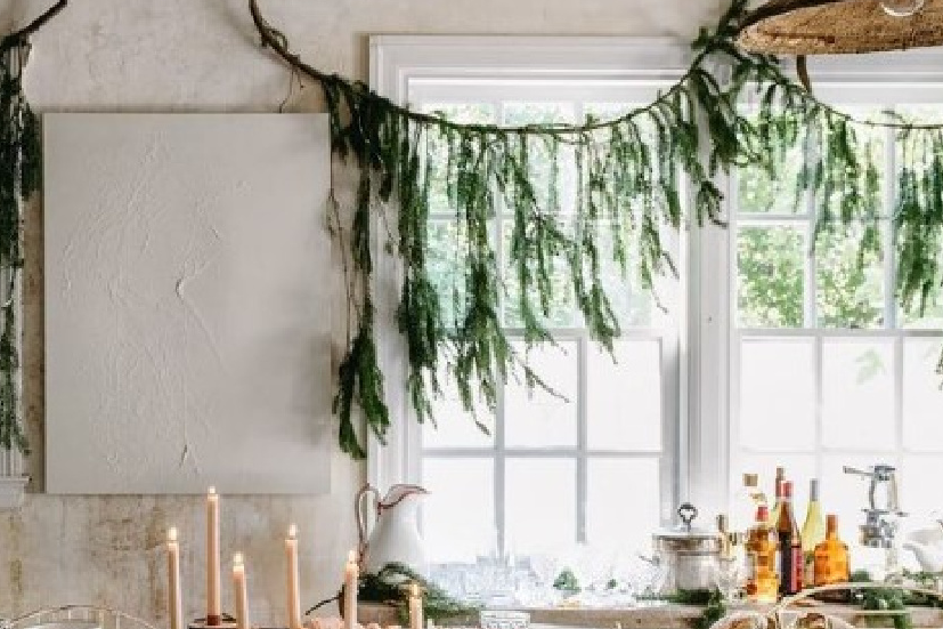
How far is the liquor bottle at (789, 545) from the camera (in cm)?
402.0
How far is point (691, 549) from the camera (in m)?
3.973
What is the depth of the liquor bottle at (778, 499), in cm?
406.2
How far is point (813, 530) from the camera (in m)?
4.141
